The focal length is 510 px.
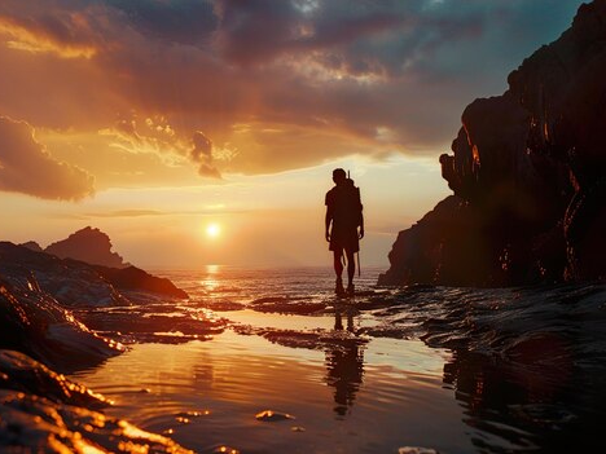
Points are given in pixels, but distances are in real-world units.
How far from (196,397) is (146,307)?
9.17 m

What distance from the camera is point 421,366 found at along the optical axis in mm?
4768

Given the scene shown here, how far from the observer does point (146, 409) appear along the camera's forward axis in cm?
278

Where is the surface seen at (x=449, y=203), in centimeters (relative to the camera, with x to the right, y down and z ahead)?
(1423, -227, 5122)

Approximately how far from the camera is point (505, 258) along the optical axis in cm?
3270

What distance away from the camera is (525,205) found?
102 ft

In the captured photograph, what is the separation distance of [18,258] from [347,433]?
506 inches

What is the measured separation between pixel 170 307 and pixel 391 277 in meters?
55.0

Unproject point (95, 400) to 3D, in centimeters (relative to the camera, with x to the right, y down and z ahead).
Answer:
(-112, 94, 270)

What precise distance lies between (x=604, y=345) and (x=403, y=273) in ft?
179

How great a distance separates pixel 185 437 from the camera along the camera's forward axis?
2.30m

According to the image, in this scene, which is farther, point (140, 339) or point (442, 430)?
point (140, 339)

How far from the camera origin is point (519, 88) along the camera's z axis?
26.7 meters

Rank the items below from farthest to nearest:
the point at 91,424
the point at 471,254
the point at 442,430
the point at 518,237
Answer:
the point at 471,254 > the point at 518,237 > the point at 442,430 > the point at 91,424

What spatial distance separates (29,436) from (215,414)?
130 centimetres

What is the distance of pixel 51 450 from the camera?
1498 mm

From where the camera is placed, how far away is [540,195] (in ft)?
95.1

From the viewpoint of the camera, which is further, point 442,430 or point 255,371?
point 255,371

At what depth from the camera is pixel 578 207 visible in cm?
1822

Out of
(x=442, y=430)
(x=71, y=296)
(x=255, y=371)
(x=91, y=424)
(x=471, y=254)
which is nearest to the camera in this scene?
(x=91, y=424)

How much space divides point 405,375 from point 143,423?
7.86 feet

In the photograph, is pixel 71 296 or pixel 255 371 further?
pixel 71 296

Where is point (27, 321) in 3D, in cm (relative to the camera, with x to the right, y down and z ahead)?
(-221, 76, 397)
